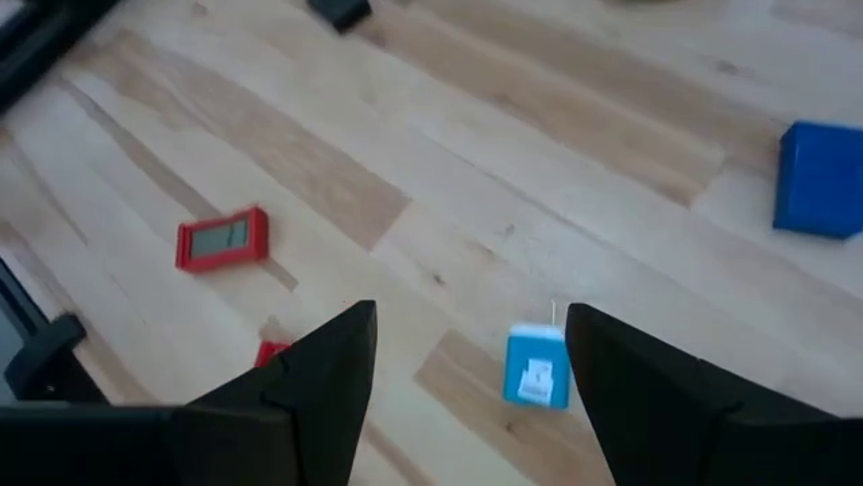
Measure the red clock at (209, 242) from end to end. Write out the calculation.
True span ≈ 6.5 cm
Edge pixels: (176, 250), (267, 231)
Apparent span = √((267 - 176)² + (250 - 231)²) = 93 px
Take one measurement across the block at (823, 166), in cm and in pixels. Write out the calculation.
True span ≈ 6.2 cm
Edge pixels: (817, 233), (827, 124)
Apparent span = √((827 - 817)² + (233 - 124)²) = 109 px
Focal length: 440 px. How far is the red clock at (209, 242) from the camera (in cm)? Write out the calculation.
Distance = focal length × true span / apparent span = 440 × 6.5 / 93 = 30.8 cm
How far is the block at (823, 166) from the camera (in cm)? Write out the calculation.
Distance = focal length × true span / apparent span = 440 × 6.2 / 109 = 25.0 cm
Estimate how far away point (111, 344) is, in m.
0.309
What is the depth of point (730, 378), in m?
0.068
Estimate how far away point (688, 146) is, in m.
0.272
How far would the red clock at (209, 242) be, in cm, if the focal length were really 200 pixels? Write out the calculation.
Distance = focal length × true span / apparent span = 200 × 6.5 / 93 = 14.0 cm
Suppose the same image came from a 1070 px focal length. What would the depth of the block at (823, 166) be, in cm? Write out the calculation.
Distance = focal length × true span / apparent span = 1070 × 6.2 / 109 = 60.9 cm
